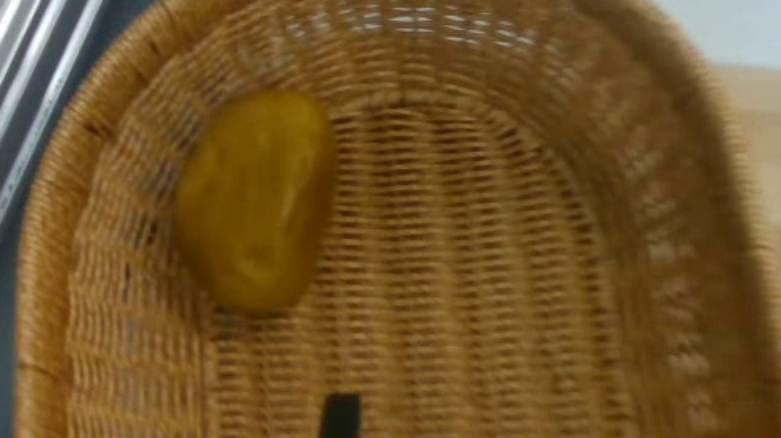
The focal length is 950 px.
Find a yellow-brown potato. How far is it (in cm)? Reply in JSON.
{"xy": [253, 222], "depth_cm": 36.3}
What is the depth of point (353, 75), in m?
0.416
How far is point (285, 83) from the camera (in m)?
0.412
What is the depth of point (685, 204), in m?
0.358
